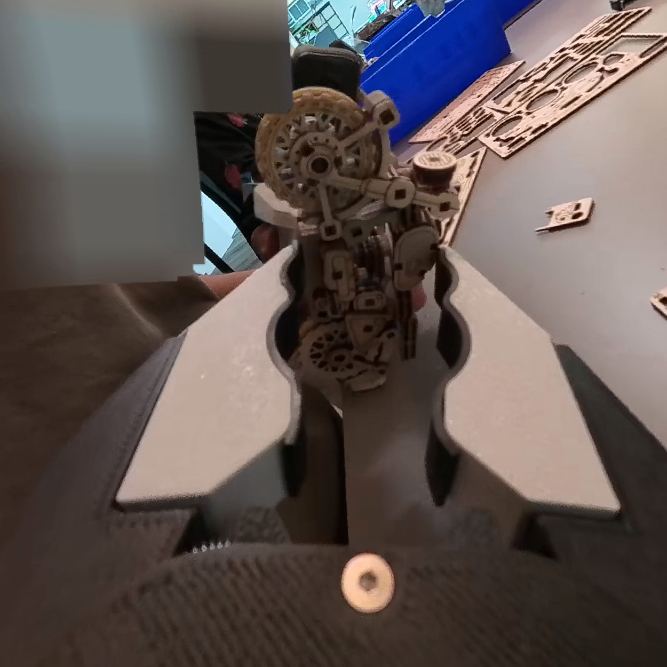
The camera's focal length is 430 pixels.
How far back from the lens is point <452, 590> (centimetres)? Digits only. 5.2
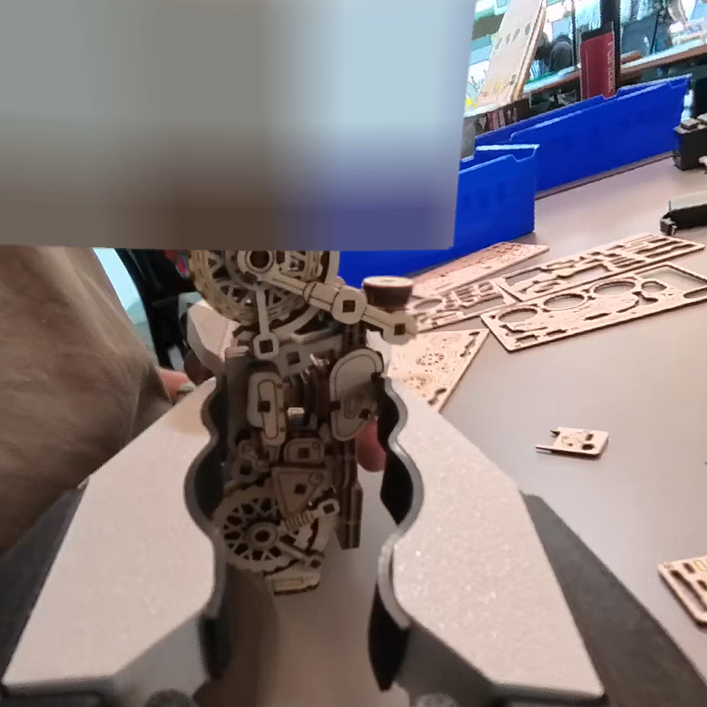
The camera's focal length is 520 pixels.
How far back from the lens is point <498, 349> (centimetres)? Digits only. 44.7
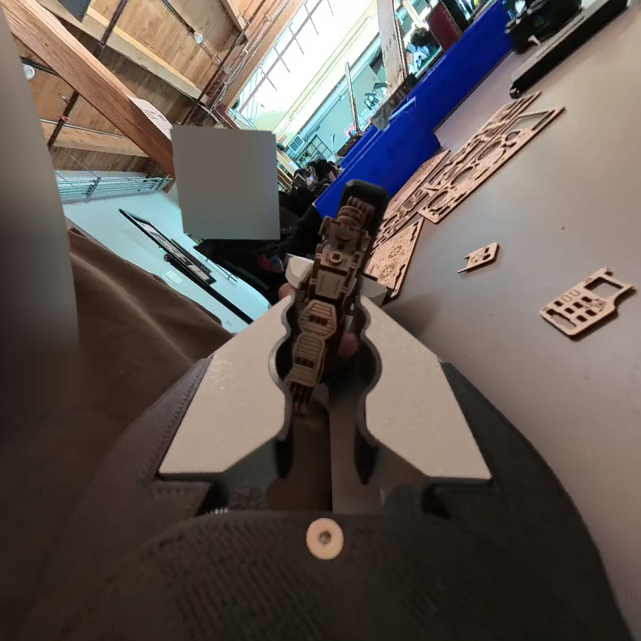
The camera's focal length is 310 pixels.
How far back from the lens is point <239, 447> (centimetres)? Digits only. 6.8
